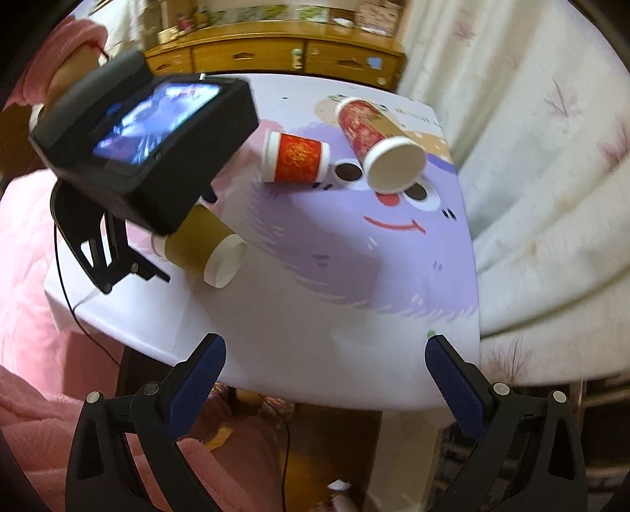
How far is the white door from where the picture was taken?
No white door visible
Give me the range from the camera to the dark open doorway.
Not in view
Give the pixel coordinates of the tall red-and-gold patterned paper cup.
(374, 146)
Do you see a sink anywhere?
Nope
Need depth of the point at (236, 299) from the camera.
254 millimetres
